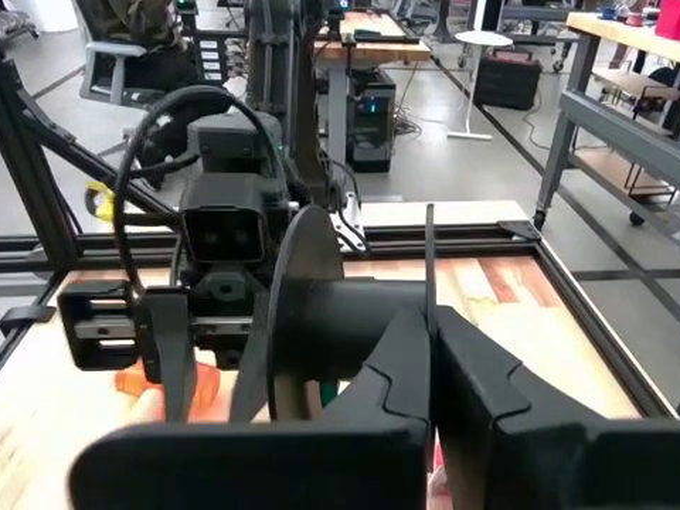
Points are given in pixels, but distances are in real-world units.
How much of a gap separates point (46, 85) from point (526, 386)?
444.1cm

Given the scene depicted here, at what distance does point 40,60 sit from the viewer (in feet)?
13.88

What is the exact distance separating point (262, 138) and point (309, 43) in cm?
21.0

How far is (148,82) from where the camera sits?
8.076 feet

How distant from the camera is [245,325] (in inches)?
10.98

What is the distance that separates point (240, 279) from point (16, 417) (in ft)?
1.29

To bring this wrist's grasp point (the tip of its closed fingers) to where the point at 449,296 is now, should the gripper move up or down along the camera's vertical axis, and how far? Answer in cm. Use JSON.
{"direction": "down", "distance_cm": 4.3}

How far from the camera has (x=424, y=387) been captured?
2.59 inches

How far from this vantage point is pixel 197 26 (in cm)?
206.3

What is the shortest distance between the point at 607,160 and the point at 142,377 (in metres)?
2.05

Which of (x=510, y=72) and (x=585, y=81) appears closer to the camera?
(x=585, y=81)

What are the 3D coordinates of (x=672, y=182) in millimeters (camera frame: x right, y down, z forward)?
(1060, -233, 1366)

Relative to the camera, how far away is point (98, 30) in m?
2.33

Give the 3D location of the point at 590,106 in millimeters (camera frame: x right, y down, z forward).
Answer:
(992, -587, 1726)

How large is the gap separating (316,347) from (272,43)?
1.186 feet

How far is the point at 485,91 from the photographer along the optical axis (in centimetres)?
394.9

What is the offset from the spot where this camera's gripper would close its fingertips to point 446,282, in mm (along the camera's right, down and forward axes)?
(144, 24, 580)

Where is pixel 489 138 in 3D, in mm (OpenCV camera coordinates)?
(1136, -886, 3375)

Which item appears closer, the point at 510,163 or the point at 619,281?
the point at 619,281

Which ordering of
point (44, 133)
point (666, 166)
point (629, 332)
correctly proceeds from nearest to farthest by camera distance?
point (44, 133)
point (666, 166)
point (629, 332)

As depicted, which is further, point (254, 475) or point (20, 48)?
point (20, 48)

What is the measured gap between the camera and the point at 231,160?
12.49 inches

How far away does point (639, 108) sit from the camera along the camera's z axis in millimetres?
1648

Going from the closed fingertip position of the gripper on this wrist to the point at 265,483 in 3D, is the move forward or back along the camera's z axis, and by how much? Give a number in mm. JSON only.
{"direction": "back", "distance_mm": 72}

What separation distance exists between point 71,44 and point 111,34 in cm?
300.1

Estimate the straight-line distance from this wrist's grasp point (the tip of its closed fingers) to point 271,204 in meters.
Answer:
0.18

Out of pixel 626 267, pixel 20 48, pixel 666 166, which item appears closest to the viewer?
pixel 666 166
